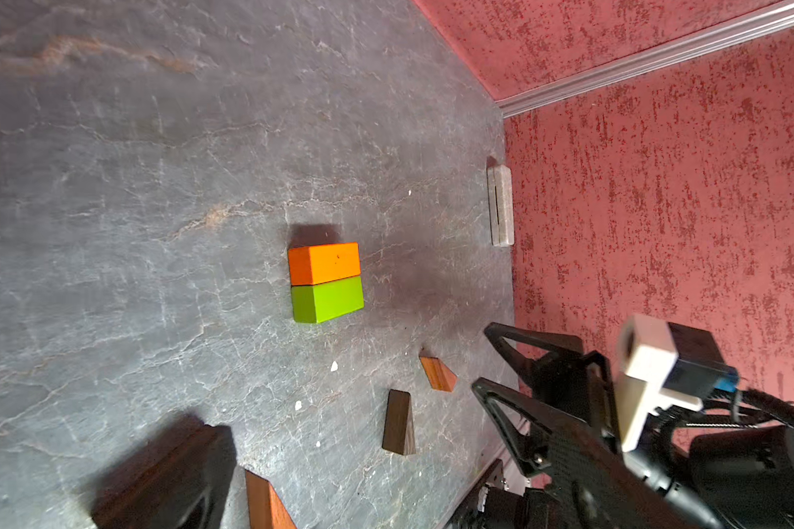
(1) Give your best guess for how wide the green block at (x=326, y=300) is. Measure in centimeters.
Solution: about 2.9 cm
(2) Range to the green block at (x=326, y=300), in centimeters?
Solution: about 28.5 cm
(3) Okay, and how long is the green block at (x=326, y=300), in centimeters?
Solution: about 6.5 cm
